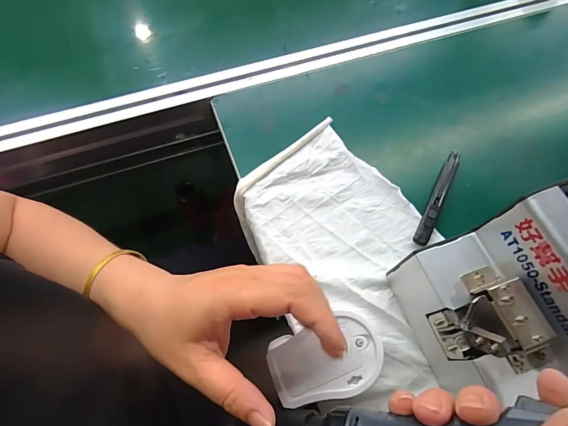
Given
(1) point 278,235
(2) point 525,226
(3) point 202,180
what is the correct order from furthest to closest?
(3) point 202,180
(1) point 278,235
(2) point 525,226

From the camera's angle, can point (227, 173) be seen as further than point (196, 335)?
Yes

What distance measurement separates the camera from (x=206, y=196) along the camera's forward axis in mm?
941

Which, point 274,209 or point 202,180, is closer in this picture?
point 274,209

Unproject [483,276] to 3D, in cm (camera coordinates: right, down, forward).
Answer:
(15.4, 4.9, 25.5)

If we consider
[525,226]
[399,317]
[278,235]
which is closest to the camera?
[525,226]

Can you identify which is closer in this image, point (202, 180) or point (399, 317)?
point (399, 317)

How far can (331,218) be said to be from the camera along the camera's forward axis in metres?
0.365

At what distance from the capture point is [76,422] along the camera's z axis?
0.181 m

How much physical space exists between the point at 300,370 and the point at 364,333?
0.058m

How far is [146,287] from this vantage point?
23.3 centimetres

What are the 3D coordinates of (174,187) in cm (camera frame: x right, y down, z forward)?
(-27.6, -6.4, 83.0)

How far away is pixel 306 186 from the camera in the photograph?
1.241 feet

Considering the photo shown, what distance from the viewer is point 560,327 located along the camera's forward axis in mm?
223

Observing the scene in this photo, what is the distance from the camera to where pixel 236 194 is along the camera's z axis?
384mm

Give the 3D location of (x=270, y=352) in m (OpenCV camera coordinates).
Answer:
(-0.011, 0.112, 0.265)

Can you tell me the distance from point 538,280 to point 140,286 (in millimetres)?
279

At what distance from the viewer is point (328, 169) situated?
0.388m

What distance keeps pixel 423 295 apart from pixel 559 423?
20.5cm

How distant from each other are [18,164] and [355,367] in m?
0.455

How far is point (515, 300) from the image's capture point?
228 mm

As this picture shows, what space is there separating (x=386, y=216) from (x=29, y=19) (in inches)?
40.98

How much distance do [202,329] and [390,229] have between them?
23.6 cm
